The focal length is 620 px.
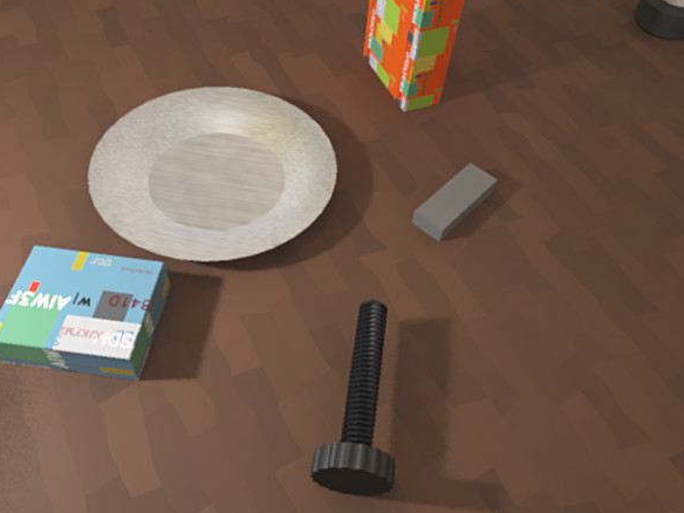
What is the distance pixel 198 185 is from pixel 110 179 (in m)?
0.067

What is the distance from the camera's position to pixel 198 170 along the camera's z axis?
52.1 cm

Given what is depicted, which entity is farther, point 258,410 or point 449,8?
point 449,8

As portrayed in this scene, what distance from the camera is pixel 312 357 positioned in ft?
1.402

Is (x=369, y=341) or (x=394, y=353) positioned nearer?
(x=369, y=341)

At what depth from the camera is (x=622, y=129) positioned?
0.600 m

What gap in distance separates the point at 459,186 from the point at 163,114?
26.3 centimetres

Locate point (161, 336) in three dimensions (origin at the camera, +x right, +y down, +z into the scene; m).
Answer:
(-0.124, 0.055, 0.429)

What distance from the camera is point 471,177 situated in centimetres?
52.4

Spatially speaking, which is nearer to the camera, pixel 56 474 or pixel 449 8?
pixel 56 474

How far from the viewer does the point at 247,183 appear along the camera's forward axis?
51.6cm

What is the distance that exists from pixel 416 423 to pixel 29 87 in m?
0.459

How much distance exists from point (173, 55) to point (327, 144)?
207 mm

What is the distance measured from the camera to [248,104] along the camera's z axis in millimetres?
557

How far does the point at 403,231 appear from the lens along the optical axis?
502 millimetres

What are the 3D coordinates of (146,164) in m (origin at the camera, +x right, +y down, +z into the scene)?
(-0.162, -0.076, 0.518)

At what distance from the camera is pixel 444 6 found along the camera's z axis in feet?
1.682

